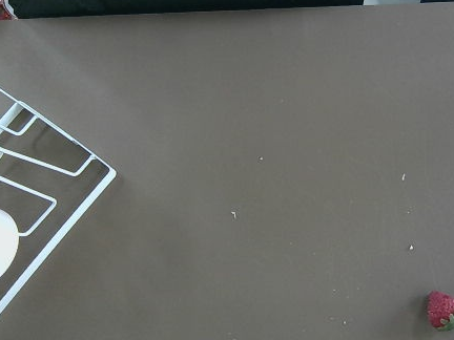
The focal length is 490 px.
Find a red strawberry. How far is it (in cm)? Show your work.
Pixel: (444, 307)
Opposite edges: (446, 294), (446, 330)
Apparent span = 330 - 294 = 36 px
True span ≈ 3.1 cm
Depth = focal length * true span / apparent span = 490 * 3.1 / 36 = 42.2 cm
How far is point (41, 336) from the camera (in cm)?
45.6
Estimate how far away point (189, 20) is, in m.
0.552
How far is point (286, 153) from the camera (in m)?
0.507
